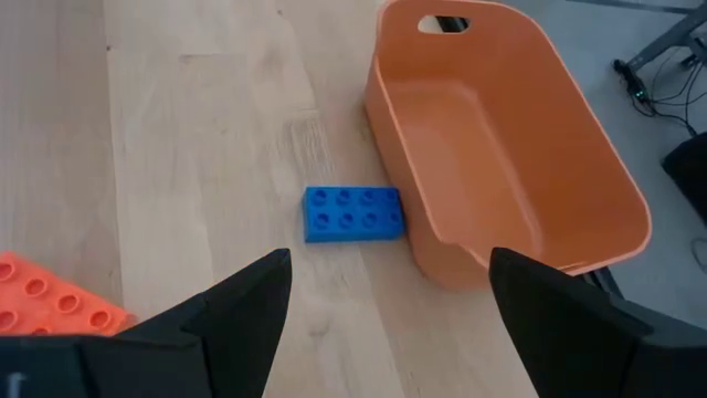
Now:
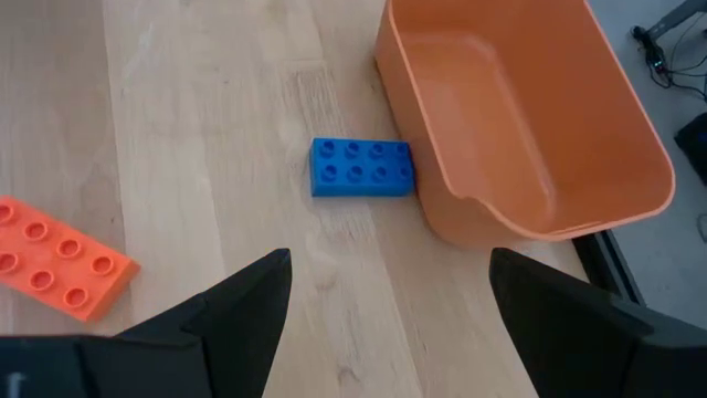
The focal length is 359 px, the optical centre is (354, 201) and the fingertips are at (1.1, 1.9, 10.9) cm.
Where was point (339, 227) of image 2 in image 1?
[332, 273]
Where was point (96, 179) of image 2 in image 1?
[96, 233]
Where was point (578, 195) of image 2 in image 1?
[563, 235]
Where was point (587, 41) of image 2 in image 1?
[561, 89]
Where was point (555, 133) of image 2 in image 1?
[537, 175]
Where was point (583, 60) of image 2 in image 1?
[559, 106]
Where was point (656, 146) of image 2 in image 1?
[630, 186]
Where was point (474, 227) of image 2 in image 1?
[461, 270]
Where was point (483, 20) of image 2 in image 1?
[465, 69]
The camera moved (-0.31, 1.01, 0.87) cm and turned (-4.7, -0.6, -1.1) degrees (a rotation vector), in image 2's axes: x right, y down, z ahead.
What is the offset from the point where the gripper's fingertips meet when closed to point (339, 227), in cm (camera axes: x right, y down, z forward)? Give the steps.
In image 1: (332, 273)
Lens distortion: small
Without the rotation = (332, 273) rotated by (4.7, 0.6, 1.1) degrees = (335, 242)
Disparity in y = 242 - 227 = 15 px
Pixels from centre = 242 - 201 = 41 px
Depth = (focal length * move down - pixels from centre * move ahead) / disparity = (359 * 1.01 - 41 * 0.87) / 15 = (362.59 - 35.67) / 15 = 326.92 / 15 = 21.8 cm
Right of the camera = (x - centre x) * depth / focal length = (339 - 354) * 21.8 / 359 = -0.9 cm
Down from the camera = (y - centre y) * depth / focal length = (227 - 201) * 21.8 / 359 = 1.6 cm
From the fingertips = (right, down, depth) - fingertips = (-0.9, 1.6, 21.8) - (1.1, 1.9, 10.9) = (-2.0, -0.3, 10.9) cm
Would closing now pinch that exact spot? no
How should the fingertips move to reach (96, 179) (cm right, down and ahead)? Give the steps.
In image 1: (96, 233)
Lens distortion: small
Without the rotation = (96, 233) rotated by (4.7, 0.6, 1.1) degrees = (102, 198)
Disparity in y = 198 - 179 = 19 px
Pixels from centre = 198 - 201 = -3 px
Depth = (focal length * move down - pixels from centre * move ahead) / disparity = (359 * 1.01 - (-3) * 0.87) / 19 = (362.59 - (-2.61)) / 19 = 365.2 / 19 = 19.2 cm
Right of the camera = (x - centre x) * depth / focal length = (96 - 354) * 19.2 / 359 = -13.8 cm
Down from the camera = (y - centre y) * depth / focal length = (179 - 201) * 19.2 / 359 = -1.2 cm
From the fingertips = (right, down, depth) - fingertips = (-13.8, -1.2, 19.2) - (1.1, 1.9, 10.9) = (-14.9, -3.1, 8.3) cm
Would closing now pinch that exact spot? no
